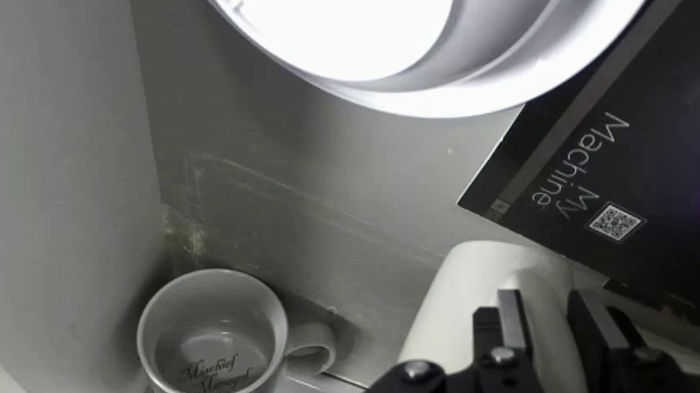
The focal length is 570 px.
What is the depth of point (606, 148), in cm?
21.5
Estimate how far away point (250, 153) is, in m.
0.279
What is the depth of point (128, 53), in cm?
23.9
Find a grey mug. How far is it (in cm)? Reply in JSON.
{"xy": [215, 340], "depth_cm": 44.0}
